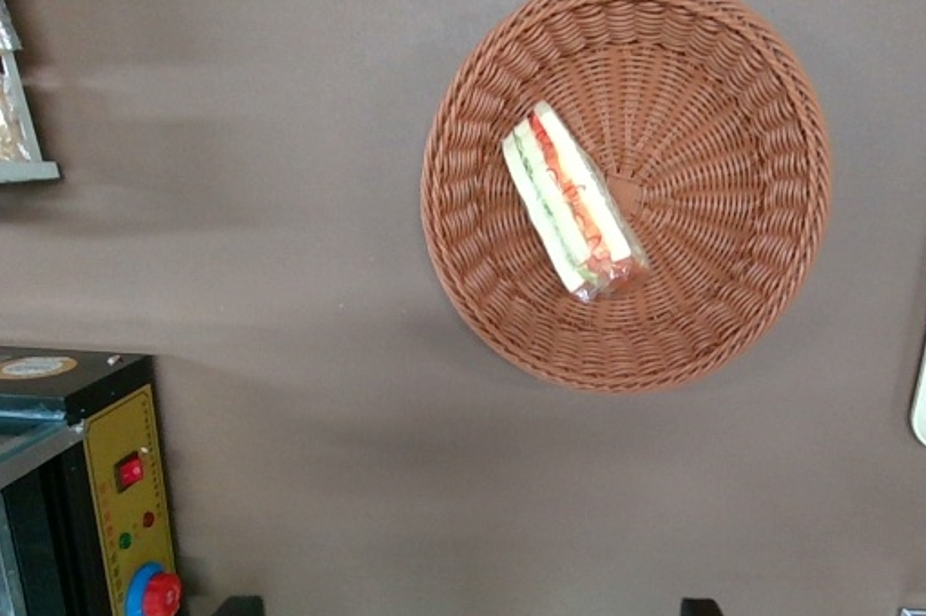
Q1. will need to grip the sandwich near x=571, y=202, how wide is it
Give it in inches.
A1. Roughly 2.1 in.

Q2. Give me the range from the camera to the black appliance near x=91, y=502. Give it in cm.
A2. Maybe 53.5 cm.

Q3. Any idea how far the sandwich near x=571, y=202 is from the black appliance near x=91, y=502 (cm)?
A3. That's roughly 42.6 cm.

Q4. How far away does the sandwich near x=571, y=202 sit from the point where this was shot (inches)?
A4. Approximately 18.4 in.

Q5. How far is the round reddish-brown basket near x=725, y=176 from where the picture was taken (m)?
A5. Maybe 0.534 m.

